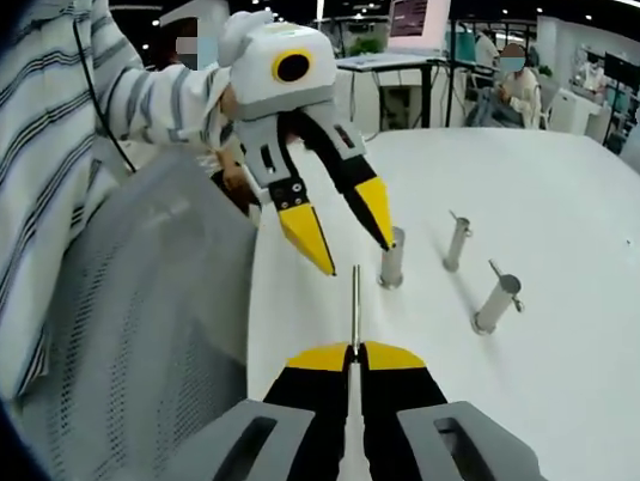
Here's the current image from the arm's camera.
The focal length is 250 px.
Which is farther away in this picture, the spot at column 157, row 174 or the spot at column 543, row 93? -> The spot at column 543, row 93.
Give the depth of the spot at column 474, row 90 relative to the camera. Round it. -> 6 feet.
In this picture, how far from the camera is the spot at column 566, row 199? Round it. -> 1 foot.
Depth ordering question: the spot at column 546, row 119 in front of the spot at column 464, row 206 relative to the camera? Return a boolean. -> False
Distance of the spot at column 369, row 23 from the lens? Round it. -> 12 feet.
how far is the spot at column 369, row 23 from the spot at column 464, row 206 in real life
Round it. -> 19 feet.
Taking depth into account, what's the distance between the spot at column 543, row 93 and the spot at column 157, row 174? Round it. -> 9 feet.
